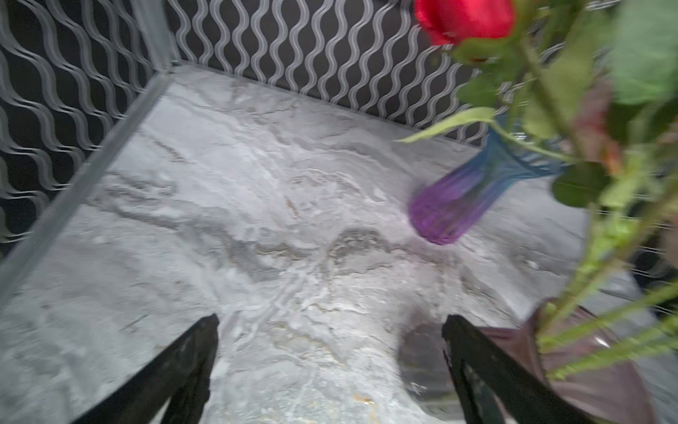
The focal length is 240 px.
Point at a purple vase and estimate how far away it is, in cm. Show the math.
Position in the image: (448, 206)
Endpoints: (412, 225), (524, 149)
Apparent size = √((524 − 412)² + (225 − 149)²) = 135 px
Real size ≈ 22.1 cm
Depth = focal length × real size ÷ apparent size = 240 × 22.1 ÷ 135 = 39.3 cm
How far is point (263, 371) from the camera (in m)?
0.296
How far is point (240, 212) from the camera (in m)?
0.399
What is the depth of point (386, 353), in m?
0.342
